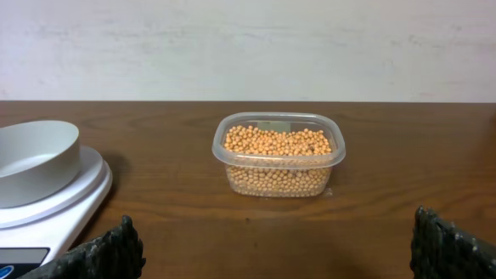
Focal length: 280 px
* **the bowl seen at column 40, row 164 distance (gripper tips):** 0.283 meters
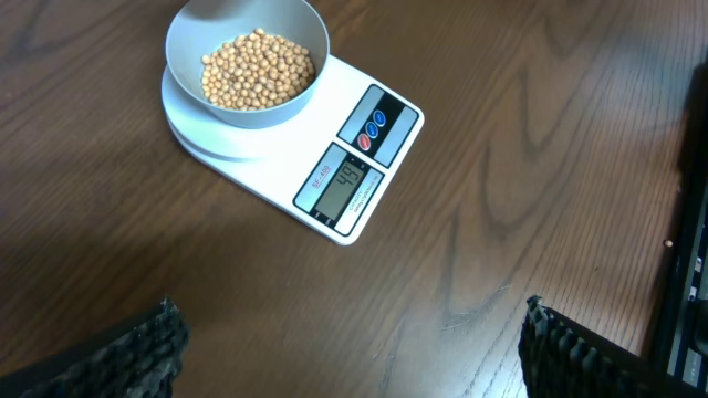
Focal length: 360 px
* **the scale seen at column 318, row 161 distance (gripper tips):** 0.229 meters
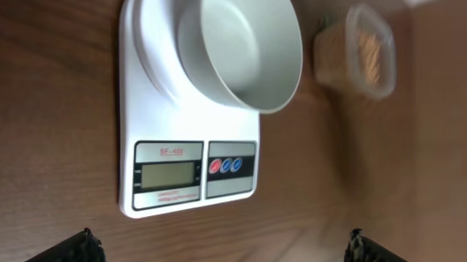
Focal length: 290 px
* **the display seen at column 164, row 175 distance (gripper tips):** 0.154 meters
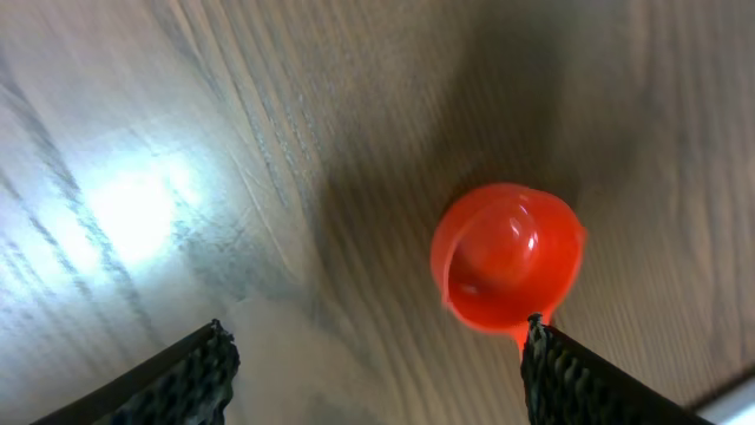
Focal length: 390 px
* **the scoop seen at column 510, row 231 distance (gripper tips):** 0.108 meters
